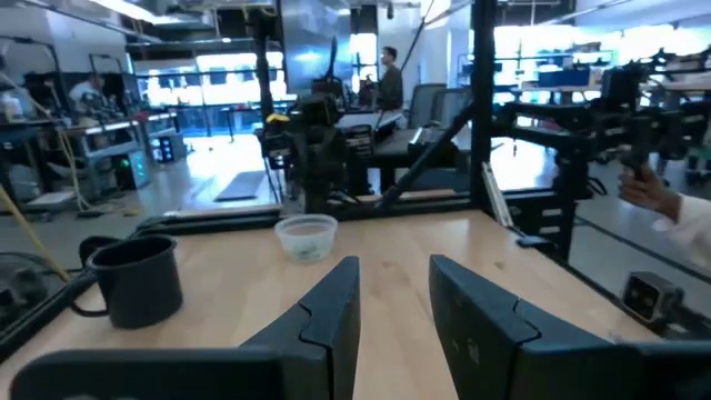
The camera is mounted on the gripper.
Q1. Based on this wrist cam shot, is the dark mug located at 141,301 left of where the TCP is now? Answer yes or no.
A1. yes

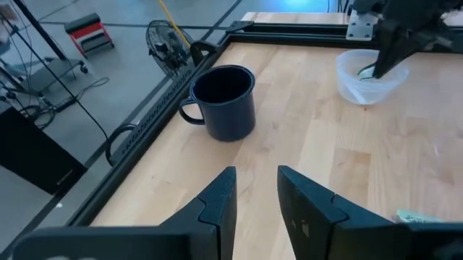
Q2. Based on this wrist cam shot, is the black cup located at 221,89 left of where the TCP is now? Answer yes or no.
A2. yes

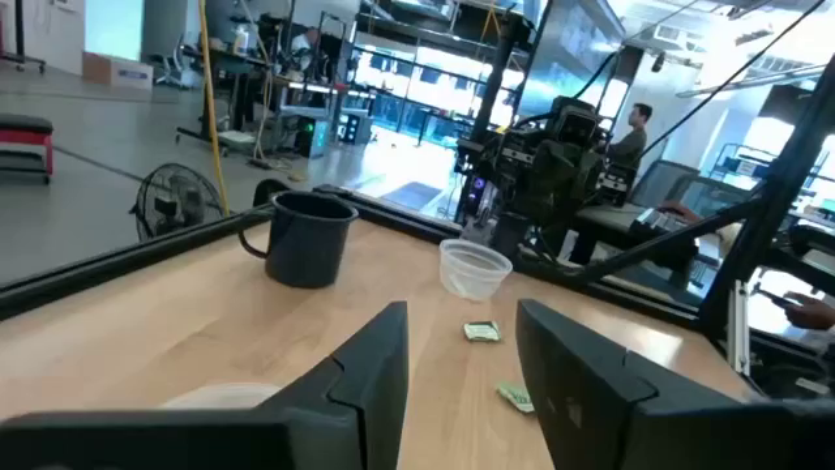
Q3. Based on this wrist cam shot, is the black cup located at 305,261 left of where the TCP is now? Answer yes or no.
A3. yes

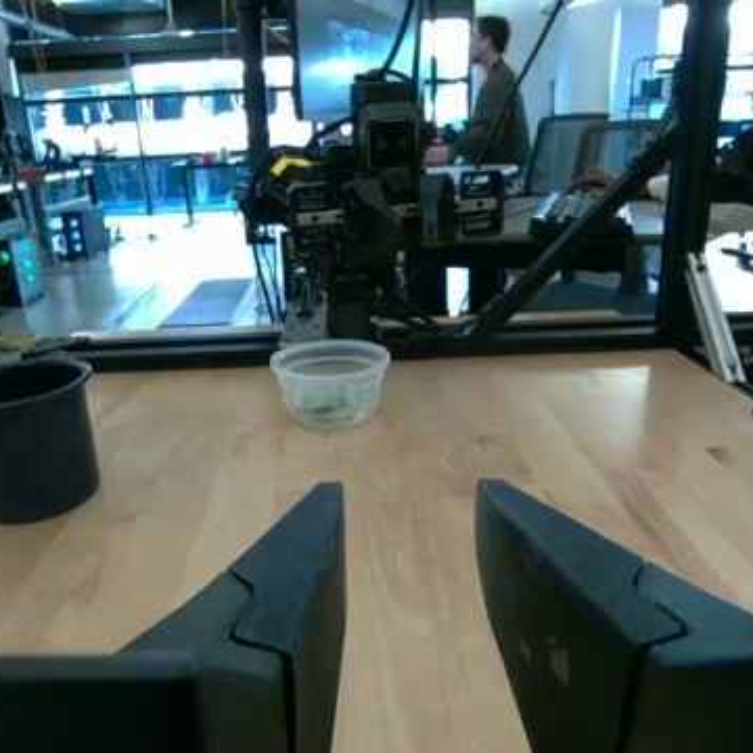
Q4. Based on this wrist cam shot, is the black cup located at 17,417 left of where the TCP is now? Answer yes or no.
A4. yes

